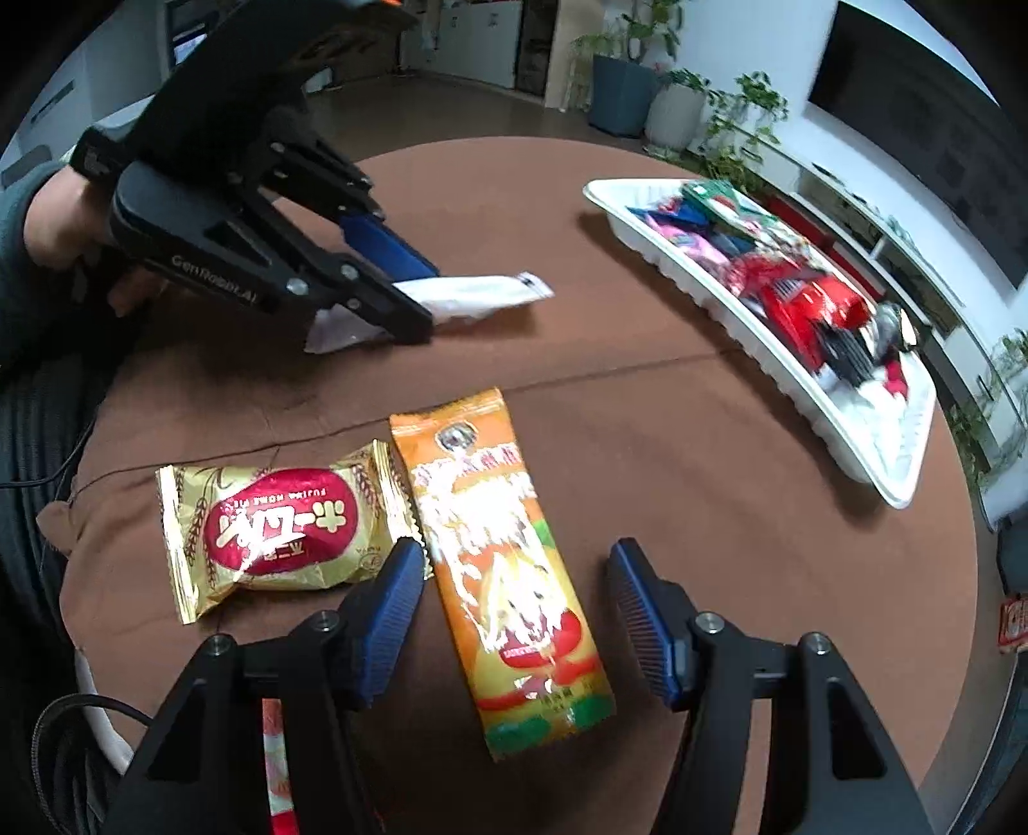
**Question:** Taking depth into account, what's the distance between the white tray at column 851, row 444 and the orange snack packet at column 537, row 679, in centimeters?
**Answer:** I get 16.0 cm.

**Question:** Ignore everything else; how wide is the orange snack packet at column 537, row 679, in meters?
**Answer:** That'd be about 0.038 m.

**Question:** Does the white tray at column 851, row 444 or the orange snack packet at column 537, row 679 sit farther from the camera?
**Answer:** The white tray sits farther back.

